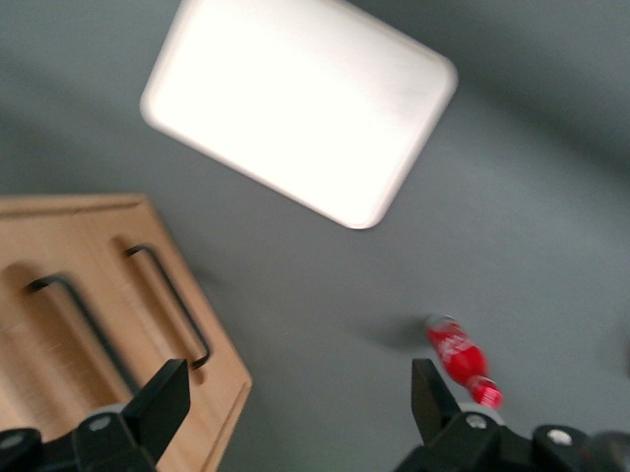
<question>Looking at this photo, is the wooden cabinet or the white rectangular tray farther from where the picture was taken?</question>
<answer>the white rectangular tray</answer>
